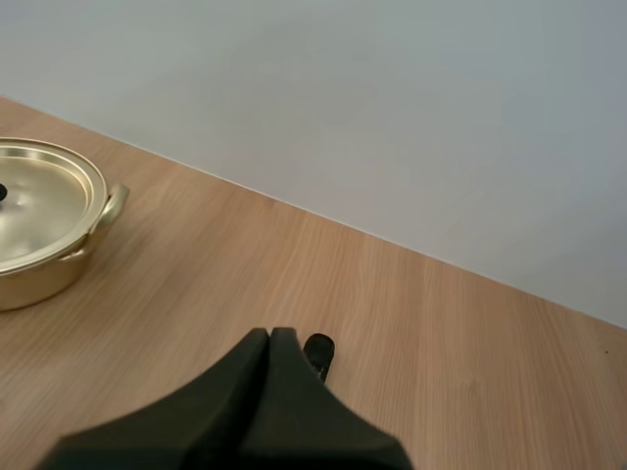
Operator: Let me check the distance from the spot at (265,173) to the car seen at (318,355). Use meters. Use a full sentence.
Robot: The estimated distance from the car seen at (318,355) to the spot at (265,173) is 0.24 metres.
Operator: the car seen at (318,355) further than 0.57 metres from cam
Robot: No
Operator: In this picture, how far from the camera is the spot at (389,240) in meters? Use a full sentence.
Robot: The spot at (389,240) is at a depth of 0.49 metres.
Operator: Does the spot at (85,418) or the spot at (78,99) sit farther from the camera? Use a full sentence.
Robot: Between the spot at (85,418) and the spot at (78,99), the one lying at greater depth is the spot at (78,99).
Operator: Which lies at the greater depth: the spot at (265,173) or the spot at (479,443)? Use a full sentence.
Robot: Ranking the spot at (265,173) and the spot at (479,443) by depth, the farther comes out as the spot at (265,173).
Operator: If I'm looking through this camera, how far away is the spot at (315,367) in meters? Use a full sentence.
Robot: Along the camera's viewing axis, the spot at (315,367) is 0.32 metres out.
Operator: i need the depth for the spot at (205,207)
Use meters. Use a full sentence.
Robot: The estimated depth of the spot at (205,207) from the camera is 0.45 metres.
